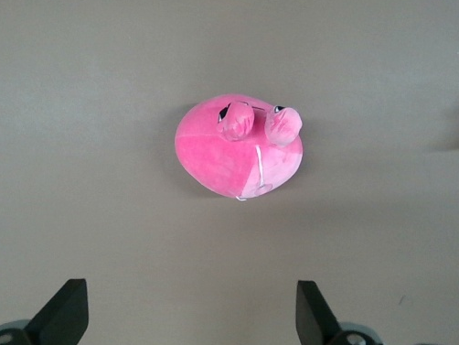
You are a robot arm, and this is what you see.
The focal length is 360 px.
* **TCP advance needed to reach the pink toy:** 312mm
* **the pink toy L-R distance from jaws:** right by 43mm
